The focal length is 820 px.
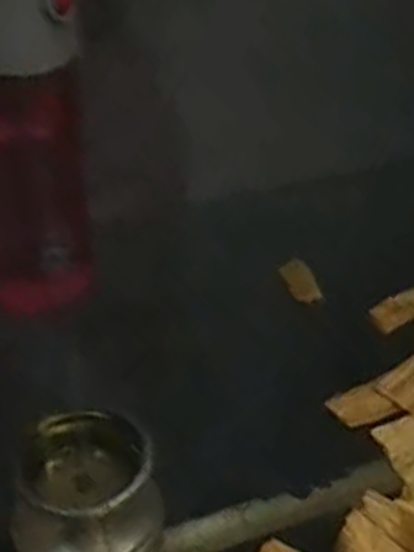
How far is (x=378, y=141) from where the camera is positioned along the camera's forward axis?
63.6 cm

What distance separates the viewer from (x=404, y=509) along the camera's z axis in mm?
370

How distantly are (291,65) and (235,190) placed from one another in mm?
94

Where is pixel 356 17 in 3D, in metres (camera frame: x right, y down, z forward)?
(0.104, -0.179, 0.593)

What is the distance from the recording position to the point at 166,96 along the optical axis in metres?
0.540

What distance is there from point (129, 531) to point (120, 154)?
0.772 ft

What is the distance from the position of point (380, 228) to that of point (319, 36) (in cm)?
15.6

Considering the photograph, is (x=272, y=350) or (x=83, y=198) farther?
(x=272, y=350)

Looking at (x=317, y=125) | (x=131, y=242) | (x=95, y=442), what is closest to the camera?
(x=95, y=442)

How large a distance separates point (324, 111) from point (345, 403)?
0.269 metres

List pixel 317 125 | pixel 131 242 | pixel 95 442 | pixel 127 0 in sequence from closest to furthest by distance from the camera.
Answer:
pixel 95 442, pixel 127 0, pixel 131 242, pixel 317 125

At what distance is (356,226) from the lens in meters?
0.651

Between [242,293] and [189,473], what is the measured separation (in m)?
0.155

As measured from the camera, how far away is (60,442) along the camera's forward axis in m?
0.431

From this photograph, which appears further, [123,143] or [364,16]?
[364,16]

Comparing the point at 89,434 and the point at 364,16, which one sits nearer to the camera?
the point at 89,434

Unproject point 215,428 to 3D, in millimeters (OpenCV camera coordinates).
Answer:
(7, 123, 659)

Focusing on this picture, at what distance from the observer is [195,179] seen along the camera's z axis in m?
0.582

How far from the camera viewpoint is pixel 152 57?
517 mm

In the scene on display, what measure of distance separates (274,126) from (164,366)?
195 mm

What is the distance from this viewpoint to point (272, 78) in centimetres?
58.8

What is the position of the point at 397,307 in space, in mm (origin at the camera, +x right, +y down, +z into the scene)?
(108, 18, 470)

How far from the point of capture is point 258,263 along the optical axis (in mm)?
633
